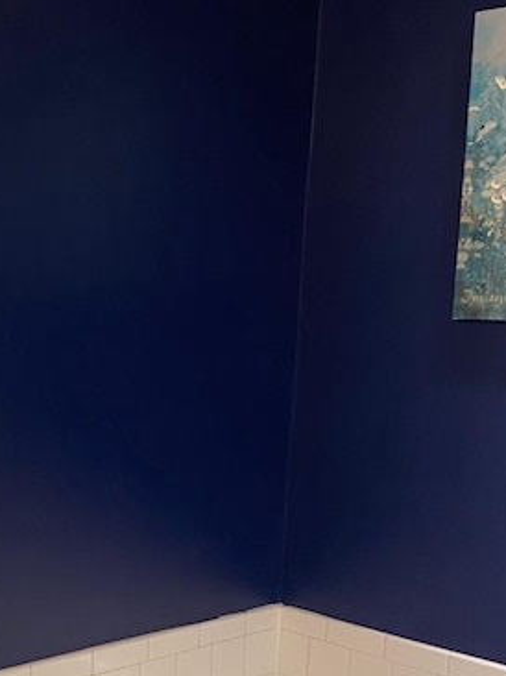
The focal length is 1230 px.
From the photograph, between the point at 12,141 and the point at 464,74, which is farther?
the point at 464,74

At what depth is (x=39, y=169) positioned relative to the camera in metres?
2.16

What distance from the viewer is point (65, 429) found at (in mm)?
2239

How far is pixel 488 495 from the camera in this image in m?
2.43

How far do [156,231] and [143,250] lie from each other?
0.05 m

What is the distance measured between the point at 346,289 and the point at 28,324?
79cm

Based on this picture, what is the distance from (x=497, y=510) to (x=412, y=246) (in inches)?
22.1

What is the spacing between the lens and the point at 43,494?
2.21 meters

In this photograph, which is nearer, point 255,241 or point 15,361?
point 15,361

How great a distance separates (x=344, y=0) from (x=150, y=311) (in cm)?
81

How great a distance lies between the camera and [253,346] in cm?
265

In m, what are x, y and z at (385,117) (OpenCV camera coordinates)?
(0.26, -0.44, 2.62)

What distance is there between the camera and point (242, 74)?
2574mm

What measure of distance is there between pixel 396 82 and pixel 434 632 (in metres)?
1.12

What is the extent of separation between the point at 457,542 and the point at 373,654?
321 millimetres

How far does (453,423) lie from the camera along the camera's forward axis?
8.17 ft

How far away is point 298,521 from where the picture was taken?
9.00ft

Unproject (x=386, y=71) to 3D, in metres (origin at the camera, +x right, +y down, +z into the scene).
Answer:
(0.27, -0.53, 2.63)

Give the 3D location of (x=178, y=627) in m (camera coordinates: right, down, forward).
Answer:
(-0.15, 0.60, 2.51)

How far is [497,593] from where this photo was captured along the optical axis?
2407 millimetres

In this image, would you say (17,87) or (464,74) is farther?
(464,74)
